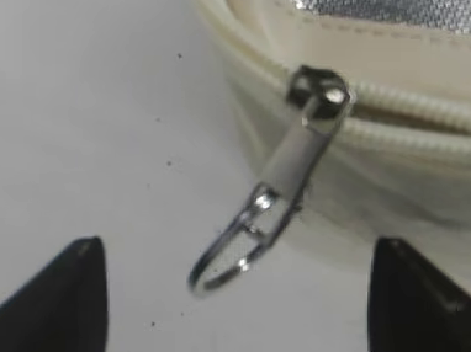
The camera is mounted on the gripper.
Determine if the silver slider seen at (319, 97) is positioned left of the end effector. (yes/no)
No
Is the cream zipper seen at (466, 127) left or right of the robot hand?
It's right for the cream zipper seen at (466, 127).
